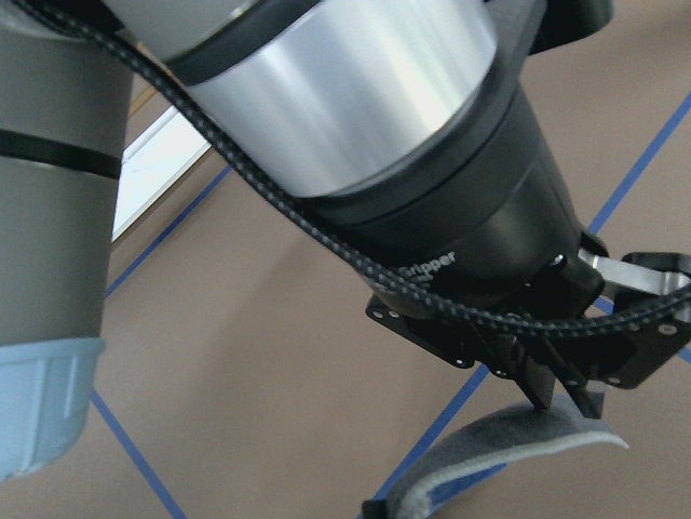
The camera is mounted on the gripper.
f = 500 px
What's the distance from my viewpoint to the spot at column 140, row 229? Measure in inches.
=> 25.4 in
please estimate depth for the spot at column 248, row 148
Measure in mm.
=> 127 mm
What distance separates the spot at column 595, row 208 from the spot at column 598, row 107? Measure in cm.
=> 12.4 cm
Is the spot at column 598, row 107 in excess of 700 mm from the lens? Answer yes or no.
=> No
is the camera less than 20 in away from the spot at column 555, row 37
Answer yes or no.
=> Yes
